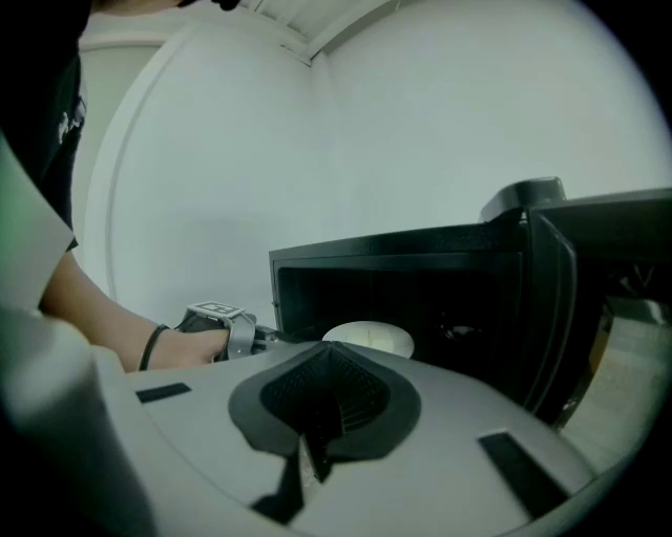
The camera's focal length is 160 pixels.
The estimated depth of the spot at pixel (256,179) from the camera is 56.2 cm.
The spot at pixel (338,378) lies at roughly 9.1 cm from the camera.
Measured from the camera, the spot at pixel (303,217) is 69.8 cm away.
